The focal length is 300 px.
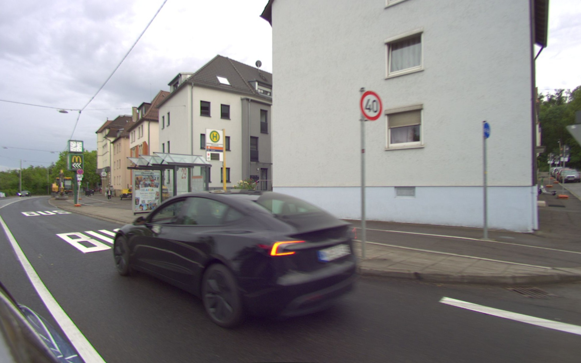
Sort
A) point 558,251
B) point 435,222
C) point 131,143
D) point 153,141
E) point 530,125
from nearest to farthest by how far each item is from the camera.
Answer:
point 558,251 → point 530,125 → point 435,222 → point 153,141 → point 131,143

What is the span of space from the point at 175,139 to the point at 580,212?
1089 inches

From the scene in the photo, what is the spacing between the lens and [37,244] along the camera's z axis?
323 inches

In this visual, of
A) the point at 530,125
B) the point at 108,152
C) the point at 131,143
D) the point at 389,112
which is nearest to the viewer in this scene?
the point at 530,125

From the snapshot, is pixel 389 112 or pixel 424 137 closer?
pixel 389 112

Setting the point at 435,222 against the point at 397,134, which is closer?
the point at 435,222

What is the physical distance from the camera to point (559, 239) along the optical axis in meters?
7.60

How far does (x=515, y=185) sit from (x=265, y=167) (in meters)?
22.6

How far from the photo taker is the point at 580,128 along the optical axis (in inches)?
314

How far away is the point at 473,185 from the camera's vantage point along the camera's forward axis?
9.48m

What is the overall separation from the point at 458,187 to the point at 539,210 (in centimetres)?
214

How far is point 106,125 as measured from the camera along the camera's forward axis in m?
73.8

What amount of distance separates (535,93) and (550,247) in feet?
15.3

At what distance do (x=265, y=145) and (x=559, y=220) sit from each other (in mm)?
23004

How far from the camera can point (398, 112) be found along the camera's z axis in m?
11.0

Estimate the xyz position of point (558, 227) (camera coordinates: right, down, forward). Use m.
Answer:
(8.19, 1.37, 9.07)

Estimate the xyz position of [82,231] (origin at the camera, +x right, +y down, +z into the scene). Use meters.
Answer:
(-7.17, 1.74, 10.64)

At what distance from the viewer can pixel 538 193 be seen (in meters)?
8.57

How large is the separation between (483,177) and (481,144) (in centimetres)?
99

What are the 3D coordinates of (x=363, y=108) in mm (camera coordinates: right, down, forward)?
(1464, -1322, 5717)

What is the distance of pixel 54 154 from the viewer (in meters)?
47.2

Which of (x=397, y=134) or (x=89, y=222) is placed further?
(x=89, y=222)

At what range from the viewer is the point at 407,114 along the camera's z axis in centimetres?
1106
